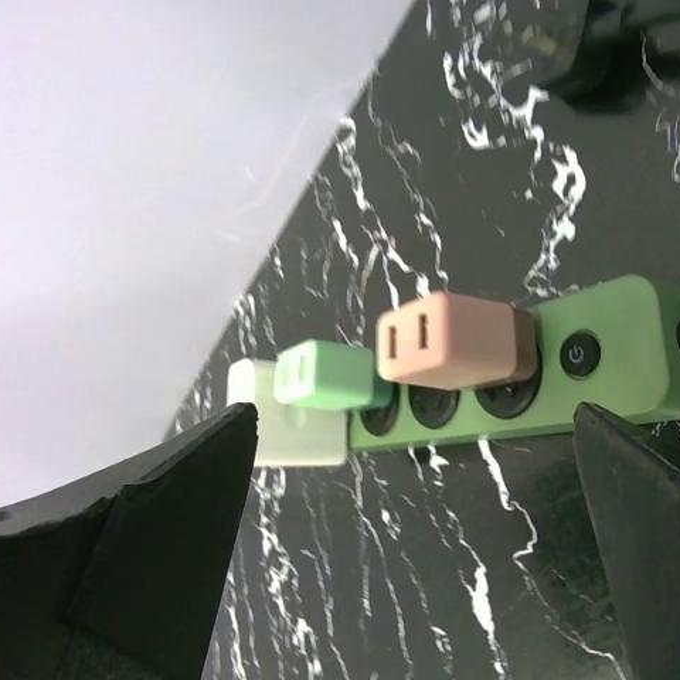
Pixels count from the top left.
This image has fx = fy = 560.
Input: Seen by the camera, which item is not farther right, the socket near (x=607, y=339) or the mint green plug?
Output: the mint green plug
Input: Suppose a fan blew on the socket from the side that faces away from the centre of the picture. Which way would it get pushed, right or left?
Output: left
